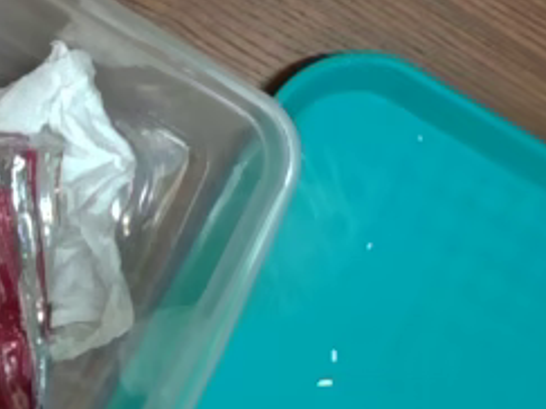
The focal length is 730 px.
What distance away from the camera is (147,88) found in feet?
0.95

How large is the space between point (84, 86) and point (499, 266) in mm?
207

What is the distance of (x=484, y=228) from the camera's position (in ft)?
1.13

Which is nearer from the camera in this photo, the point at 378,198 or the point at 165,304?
the point at 165,304

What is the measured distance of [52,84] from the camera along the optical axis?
0.24m

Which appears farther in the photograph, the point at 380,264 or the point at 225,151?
the point at 380,264

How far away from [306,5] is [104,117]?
108 mm

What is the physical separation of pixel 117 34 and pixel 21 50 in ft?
0.32

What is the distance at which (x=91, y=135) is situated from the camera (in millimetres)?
260

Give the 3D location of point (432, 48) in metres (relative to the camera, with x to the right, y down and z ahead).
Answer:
(0.071, -0.071, 0.335)

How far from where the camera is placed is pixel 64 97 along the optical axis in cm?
24.8

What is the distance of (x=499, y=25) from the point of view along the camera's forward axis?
34.4cm

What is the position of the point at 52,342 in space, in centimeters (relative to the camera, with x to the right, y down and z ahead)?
(-8.1, 5.1, 26.3)

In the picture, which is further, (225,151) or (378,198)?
(378,198)

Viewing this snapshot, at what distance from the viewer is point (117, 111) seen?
28.4 centimetres

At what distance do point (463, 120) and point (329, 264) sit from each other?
0.09m

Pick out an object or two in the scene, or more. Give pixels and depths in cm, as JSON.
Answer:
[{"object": "teal serving tray", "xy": [522, 302], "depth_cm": 35.1}]

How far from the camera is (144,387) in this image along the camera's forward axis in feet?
0.96
